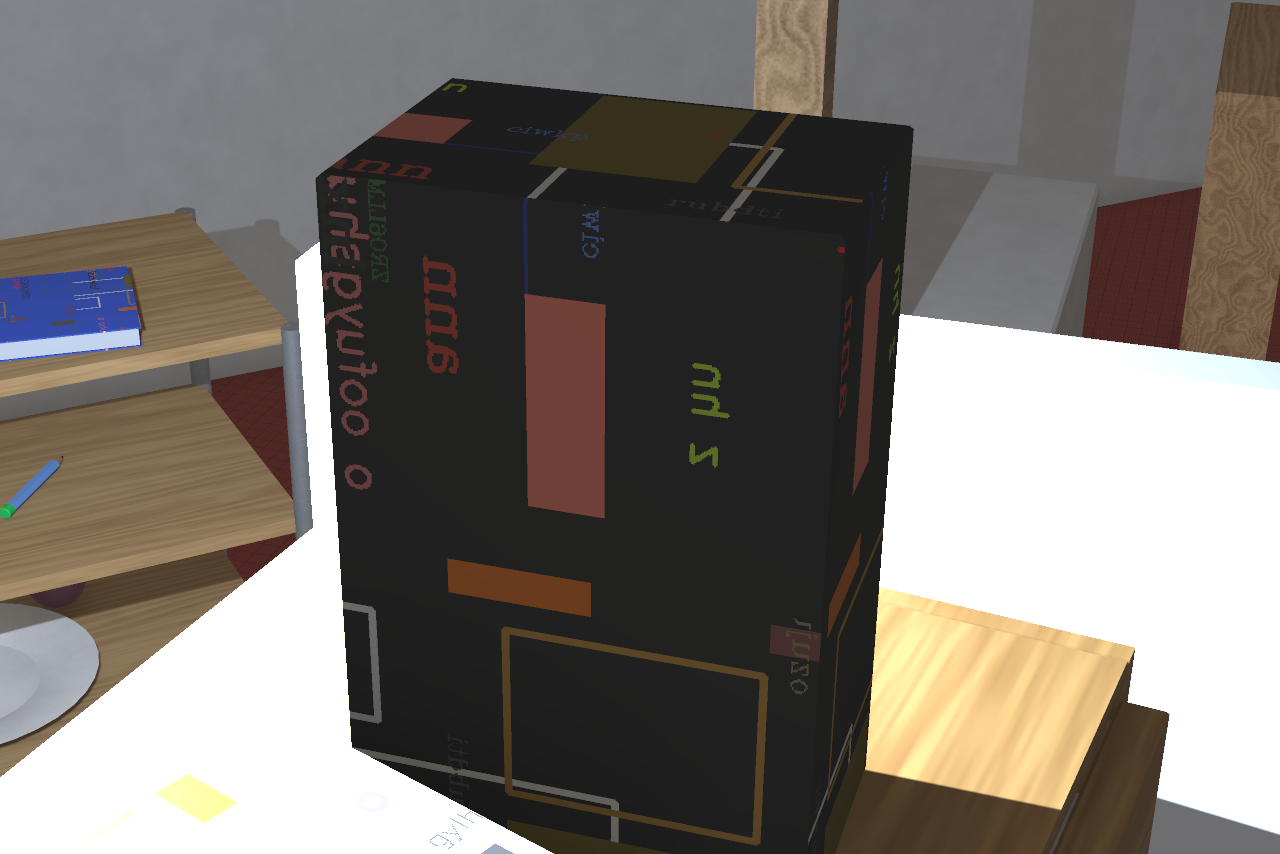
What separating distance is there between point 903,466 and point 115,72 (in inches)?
102.21

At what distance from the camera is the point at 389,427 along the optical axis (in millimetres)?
365

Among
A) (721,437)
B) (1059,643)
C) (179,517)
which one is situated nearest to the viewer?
(721,437)

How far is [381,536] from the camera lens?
0.376 metres

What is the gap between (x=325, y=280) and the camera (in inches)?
14.00

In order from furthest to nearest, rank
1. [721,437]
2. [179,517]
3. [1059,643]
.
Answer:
1. [179,517]
2. [1059,643]
3. [721,437]

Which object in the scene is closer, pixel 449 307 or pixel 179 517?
pixel 449 307

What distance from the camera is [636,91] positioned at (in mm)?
3446

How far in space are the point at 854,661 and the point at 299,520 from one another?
117.8cm

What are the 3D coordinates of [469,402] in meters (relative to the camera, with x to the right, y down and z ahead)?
(-0.030, -0.004, 0.357)

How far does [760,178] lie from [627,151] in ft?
0.088

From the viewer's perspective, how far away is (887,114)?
372.1cm

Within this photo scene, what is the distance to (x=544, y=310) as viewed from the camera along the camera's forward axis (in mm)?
345

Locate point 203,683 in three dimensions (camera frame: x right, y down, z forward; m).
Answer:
(-0.102, 0.060, 0.468)

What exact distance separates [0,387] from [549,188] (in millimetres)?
1130

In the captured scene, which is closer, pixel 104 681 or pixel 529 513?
pixel 529 513

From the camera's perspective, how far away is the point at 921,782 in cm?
43.7

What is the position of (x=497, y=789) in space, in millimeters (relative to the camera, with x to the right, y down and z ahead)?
(-28, 71, 394)

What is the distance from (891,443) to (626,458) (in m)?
0.276

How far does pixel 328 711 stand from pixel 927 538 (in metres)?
0.235

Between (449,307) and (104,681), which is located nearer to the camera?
(449,307)

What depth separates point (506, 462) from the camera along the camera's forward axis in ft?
1.183

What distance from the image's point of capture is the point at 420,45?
3.222 meters
